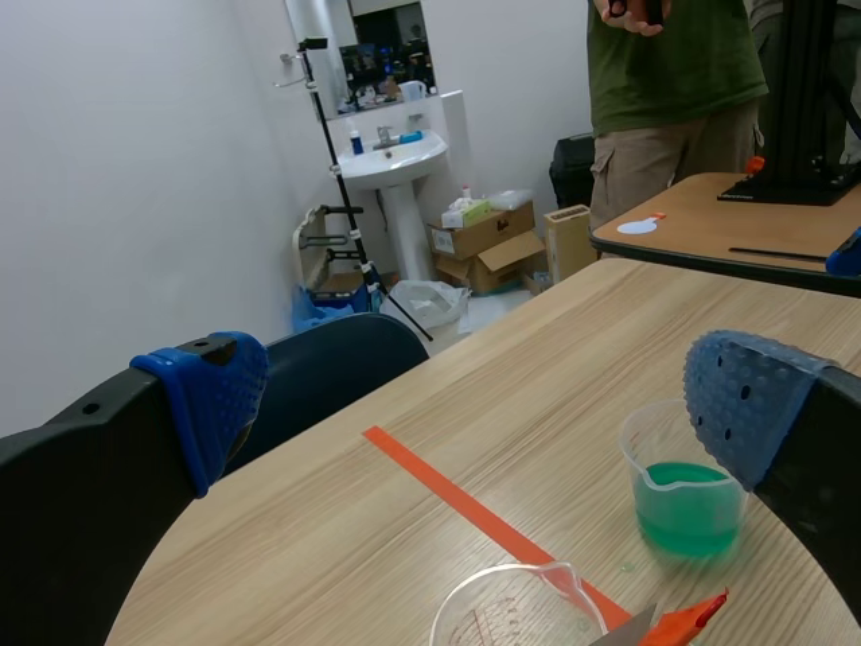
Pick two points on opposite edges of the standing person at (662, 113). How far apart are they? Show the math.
Actual size ≈ 35.3 cm
Opposite edges: (591, 115), (756, 112)
Apparent size = √((756 − 591)² + (115 − 112)²) = 165 px
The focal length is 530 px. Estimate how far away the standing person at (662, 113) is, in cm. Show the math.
Distance from the camera = focal length × actual size ÷ apparent size = 530 × 35.3 ÷ 165 = 113.4 cm
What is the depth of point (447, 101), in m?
2.44
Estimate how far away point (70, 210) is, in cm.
101.6
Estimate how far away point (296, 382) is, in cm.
66.1
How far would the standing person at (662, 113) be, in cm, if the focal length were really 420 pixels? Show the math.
Distance from the camera = focal length × actual size ÷ apparent size = 420 × 35.3 ÷ 165 = 89.9 cm
